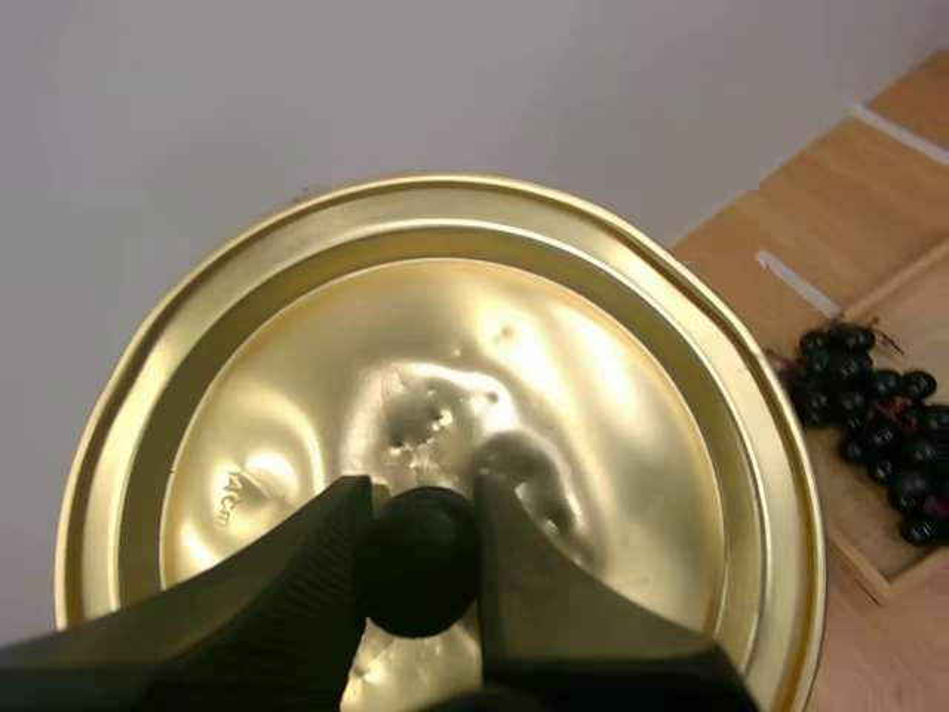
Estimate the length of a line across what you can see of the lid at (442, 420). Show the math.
Physical size ≈ 16.3 cm
Opposite edges: (110, 381), (807, 464)
Apparent size = √((807 − 110)² + (464 − 381)²) = 702 px
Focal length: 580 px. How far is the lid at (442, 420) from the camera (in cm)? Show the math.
Distance from the camera = focal length × physical size / apparent size = 580 × 16.3 / 702 = 13.5 cm
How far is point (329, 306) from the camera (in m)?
0.15
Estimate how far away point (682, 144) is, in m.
0.44
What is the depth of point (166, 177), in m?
0.26
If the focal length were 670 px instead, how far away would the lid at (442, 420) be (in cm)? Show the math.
Distance from the camera = focal length × physical size / apparent size = 670 × 16.3 / 702 = 15.6 cm
